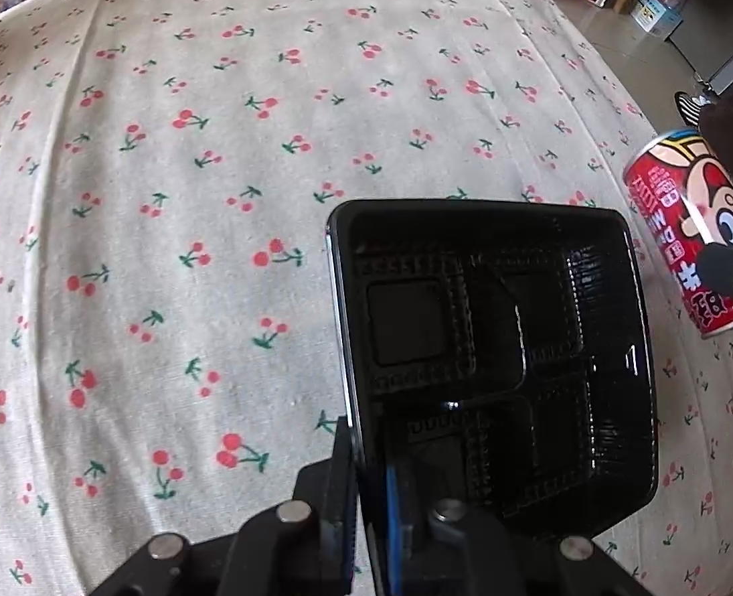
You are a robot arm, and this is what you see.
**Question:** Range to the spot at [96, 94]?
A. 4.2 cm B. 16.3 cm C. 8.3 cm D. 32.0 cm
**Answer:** B

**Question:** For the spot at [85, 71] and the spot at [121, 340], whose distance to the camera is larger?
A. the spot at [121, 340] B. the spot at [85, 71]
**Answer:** B

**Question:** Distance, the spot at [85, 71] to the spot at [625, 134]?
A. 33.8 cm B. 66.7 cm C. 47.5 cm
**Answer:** A

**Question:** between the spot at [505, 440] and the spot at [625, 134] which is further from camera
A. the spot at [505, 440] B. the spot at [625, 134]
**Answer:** B

